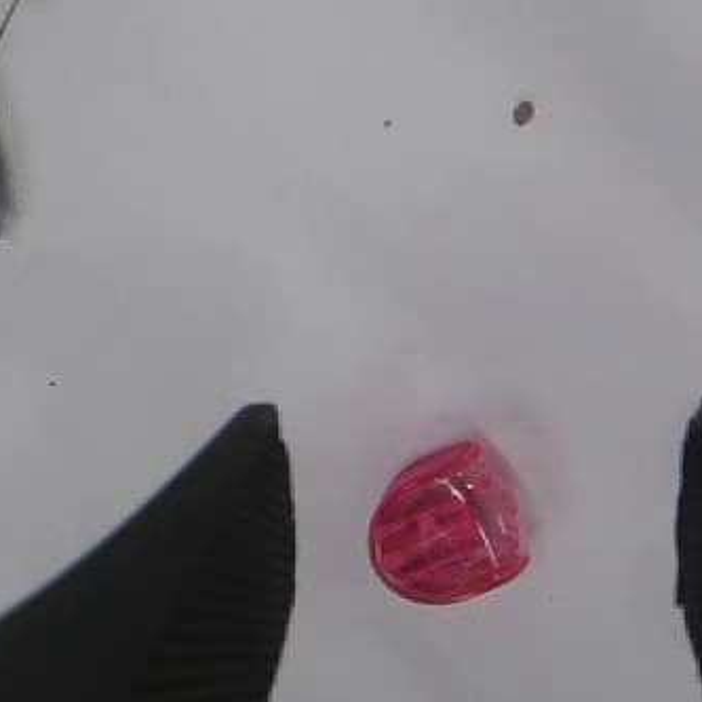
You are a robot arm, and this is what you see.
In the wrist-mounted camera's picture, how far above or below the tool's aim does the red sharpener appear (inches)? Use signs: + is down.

+4.6

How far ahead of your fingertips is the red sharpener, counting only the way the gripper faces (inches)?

4.7

